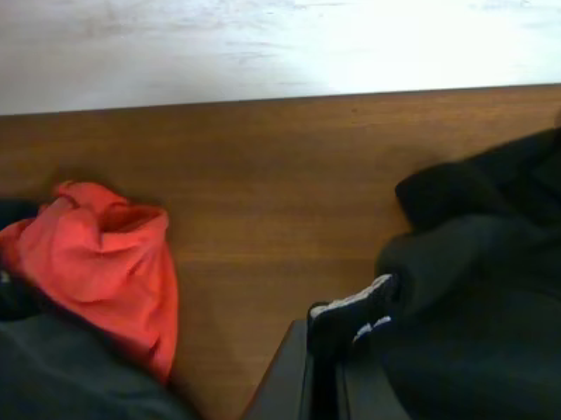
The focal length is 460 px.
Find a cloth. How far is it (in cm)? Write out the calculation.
Position in the image: (86, 250)
Opposite edges: (61, 305), (117, 196)
Span in pixels = sqrt((117 - 61)^2 + (305 - 196)^2) = 123 px
True span: about 9.8 cm
Depth = focal length * true span / span in pixels = 460 * 9.8 / 123 = 36.7 cm
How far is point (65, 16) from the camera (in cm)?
30.3
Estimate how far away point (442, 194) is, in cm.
36.4
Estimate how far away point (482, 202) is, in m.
0.351
